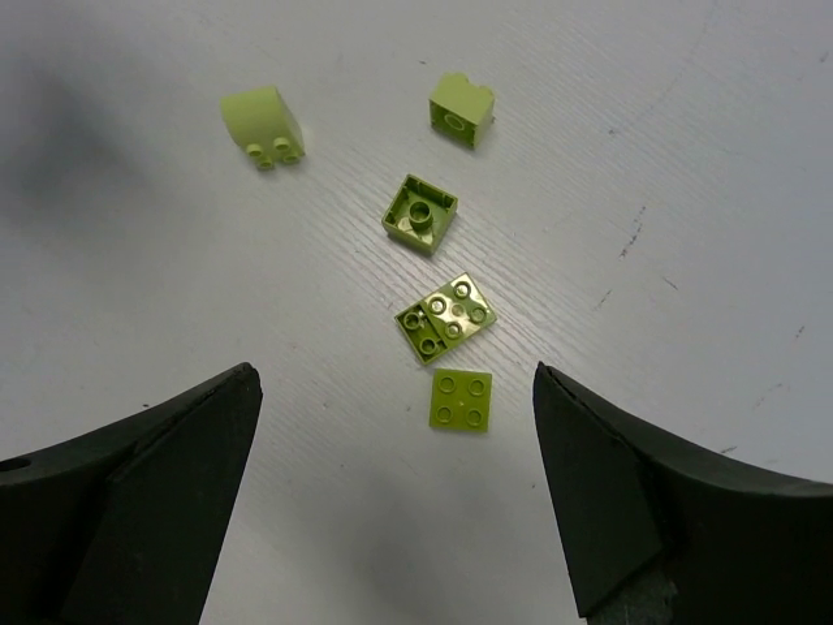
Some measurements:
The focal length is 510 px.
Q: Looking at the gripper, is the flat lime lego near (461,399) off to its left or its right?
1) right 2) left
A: 1
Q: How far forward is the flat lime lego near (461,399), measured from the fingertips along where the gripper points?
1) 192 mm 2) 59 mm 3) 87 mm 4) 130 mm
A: 2
